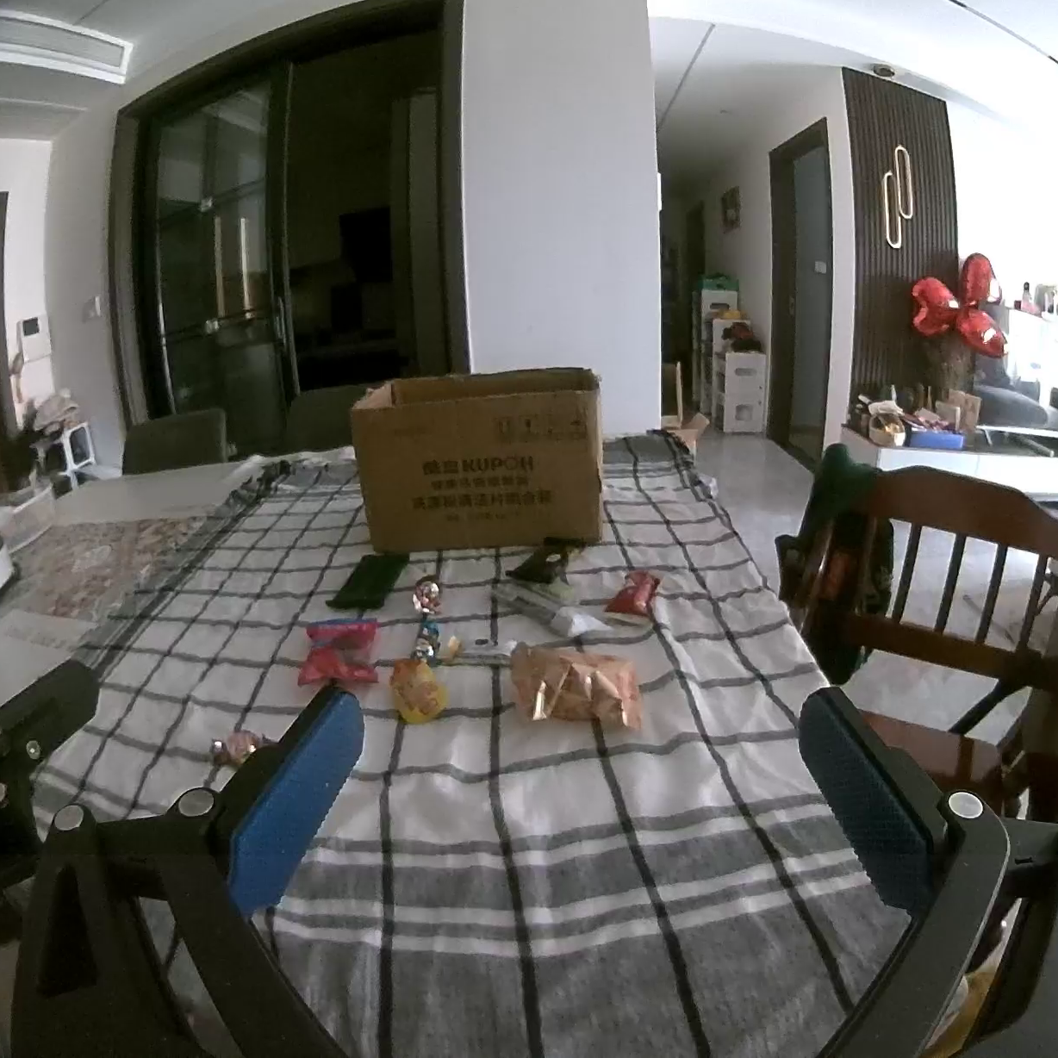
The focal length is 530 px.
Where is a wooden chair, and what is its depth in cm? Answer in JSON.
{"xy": [965, 504], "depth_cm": 47.3}
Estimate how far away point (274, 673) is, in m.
0.335
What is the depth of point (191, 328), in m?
1.566
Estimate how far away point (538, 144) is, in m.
1.290
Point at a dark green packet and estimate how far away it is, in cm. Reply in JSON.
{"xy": [368, 581], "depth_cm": 44.5}
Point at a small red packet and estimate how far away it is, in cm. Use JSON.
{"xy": [633, 592], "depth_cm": 40.2}
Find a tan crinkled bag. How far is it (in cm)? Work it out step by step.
Pixel: (579, 682)
Edge pixels: (510, 680), (639, 692)
Size in the image = sqrt((639 - 510)**2 + (692 - 680)**2) = 130 px
Physical size ~ 7.7 cm
Depth = focal length * physical size / size in the image = 530 * 7.7 / 130 = 31.4 cm
